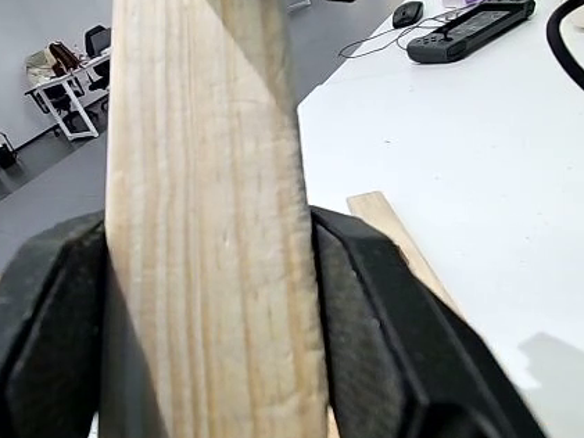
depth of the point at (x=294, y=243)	3.2 in
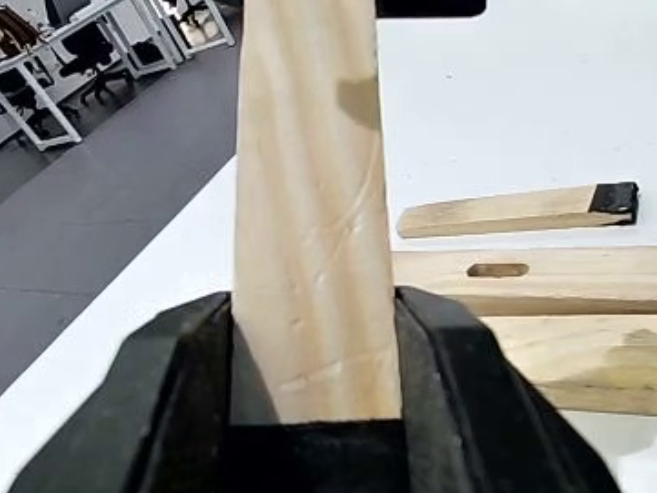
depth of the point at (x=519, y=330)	10.8 in
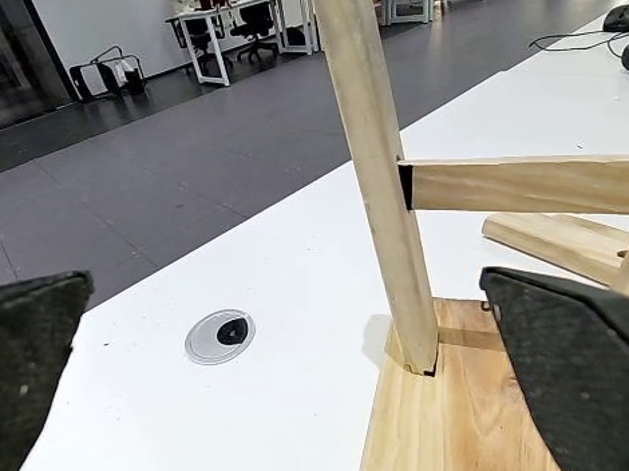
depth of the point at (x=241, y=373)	12.3 in
